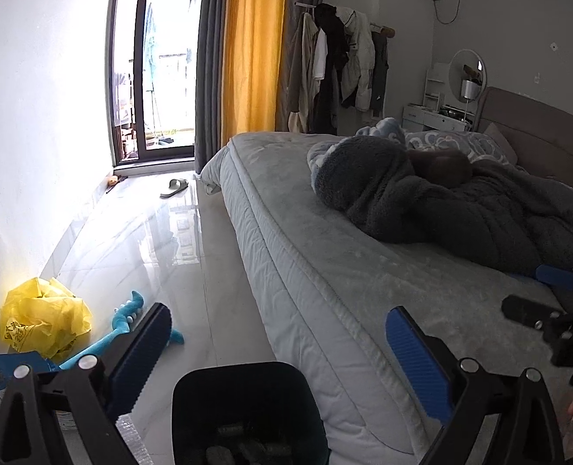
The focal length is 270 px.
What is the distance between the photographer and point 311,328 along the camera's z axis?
1.248 ft

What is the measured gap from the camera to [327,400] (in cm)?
31.3

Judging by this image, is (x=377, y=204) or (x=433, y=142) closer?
(x=377, y=204)

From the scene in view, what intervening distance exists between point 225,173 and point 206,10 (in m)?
1.306

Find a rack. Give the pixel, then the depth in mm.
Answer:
(341, 64), 1682 mm

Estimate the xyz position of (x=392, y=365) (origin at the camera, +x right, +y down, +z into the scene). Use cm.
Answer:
(11.8, 14.8, 25.6)

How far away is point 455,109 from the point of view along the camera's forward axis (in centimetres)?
194.9

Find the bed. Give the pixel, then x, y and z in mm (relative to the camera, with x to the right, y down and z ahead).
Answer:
[323,291], at (53, 85, 377)

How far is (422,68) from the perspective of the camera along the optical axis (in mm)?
2139

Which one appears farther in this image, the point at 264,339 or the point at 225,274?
the point at 225,274

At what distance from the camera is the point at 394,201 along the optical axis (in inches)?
17.41

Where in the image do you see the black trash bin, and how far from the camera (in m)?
(249,418), 0.515 m

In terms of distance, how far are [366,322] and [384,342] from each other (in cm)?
3.8

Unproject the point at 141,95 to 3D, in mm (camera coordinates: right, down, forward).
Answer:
(-1166, -1118, 1752)

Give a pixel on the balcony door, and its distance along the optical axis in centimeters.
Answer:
[165, 51], 165.1 centimeters

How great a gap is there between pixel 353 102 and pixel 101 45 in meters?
2.127

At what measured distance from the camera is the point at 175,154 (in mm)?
2137

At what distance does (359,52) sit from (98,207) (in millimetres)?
2172

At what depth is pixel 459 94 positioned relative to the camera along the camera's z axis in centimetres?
194.4

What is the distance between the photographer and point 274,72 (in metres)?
1.751

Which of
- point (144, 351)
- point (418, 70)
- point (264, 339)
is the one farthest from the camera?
point (418, 70)
